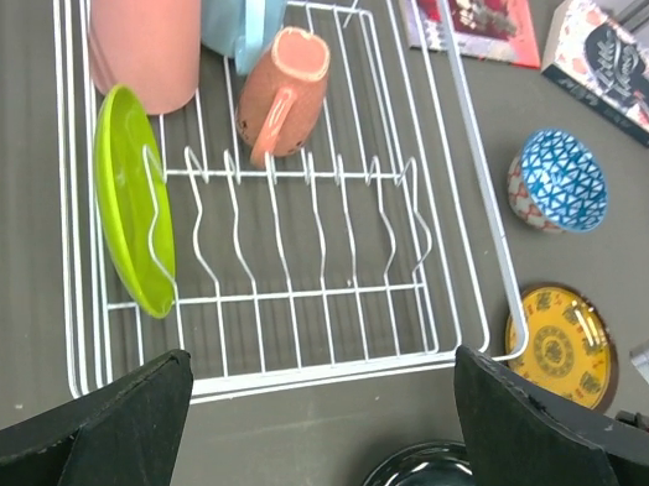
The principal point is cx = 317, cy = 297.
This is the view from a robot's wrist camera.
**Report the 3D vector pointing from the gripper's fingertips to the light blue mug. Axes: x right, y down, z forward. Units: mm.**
-66, -241, 245

